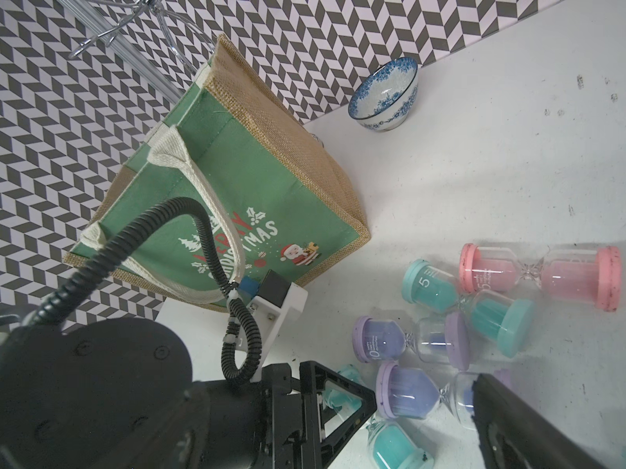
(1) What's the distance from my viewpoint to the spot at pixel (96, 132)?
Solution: 64.6 cm.
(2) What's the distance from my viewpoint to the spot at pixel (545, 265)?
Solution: 20.5 cm.
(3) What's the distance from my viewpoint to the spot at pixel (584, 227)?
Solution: 21.7 cm.
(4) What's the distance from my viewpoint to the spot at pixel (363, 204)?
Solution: 39.6 cm.
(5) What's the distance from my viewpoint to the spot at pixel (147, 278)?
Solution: 29.0 cm.
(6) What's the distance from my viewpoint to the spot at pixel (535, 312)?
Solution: 20.4 cm.
